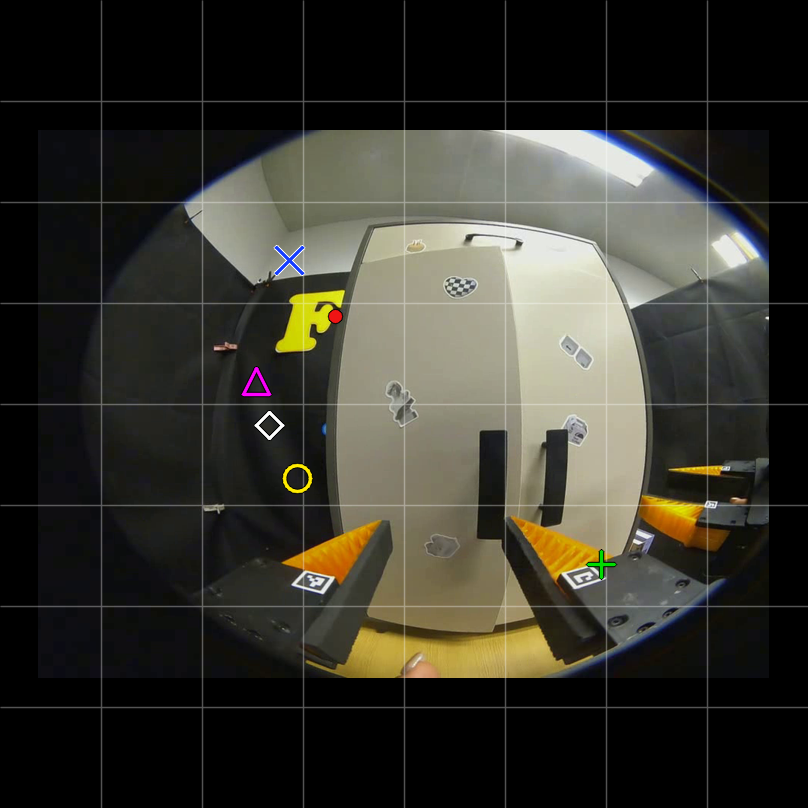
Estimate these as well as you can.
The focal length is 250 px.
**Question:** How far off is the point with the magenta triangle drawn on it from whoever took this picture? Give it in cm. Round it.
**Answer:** 86

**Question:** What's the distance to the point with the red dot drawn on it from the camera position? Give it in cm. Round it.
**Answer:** 92

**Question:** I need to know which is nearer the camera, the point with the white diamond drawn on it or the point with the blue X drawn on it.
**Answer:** point with the white diamond drawn on it

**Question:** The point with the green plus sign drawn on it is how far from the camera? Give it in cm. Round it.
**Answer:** 5

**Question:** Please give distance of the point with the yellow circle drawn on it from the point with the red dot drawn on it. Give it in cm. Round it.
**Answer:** 73

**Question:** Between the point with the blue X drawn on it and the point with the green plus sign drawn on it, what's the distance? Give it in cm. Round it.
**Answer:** 175

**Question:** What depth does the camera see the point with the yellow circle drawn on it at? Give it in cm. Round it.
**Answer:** 83

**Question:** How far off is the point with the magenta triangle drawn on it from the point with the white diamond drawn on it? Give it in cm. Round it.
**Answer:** 21

